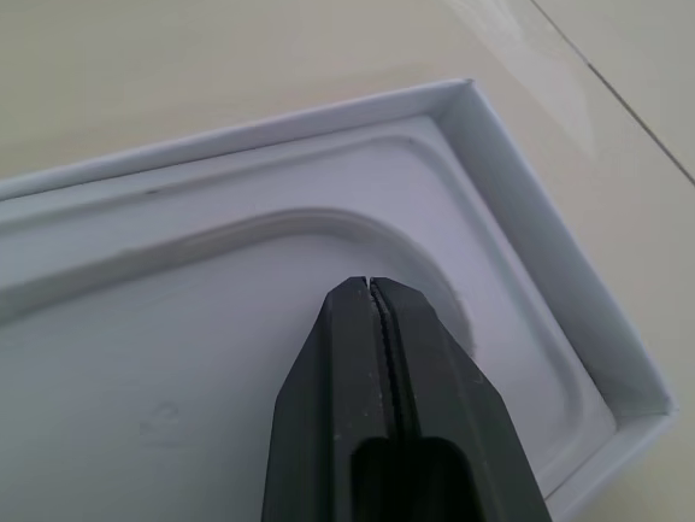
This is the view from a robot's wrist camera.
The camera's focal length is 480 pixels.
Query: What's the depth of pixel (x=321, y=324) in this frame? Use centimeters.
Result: In this image, the depth of pixel (x=321, y=324) is roughly 7.6cm.
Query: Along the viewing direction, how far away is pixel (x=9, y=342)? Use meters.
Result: In this image, the depth of pixel (x=9, y=342) is roughly 0.080m.
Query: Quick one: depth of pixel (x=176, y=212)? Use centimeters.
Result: Relative to the camera, pixel (x=176, y=212) sits at a depth of 9.6cm.
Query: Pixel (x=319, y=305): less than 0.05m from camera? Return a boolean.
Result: False
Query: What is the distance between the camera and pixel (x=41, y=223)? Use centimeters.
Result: The z-distance from the camera to pixel (x=41, y=223) is 8.6cm.
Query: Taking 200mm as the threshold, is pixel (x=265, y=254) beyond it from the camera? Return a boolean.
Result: False
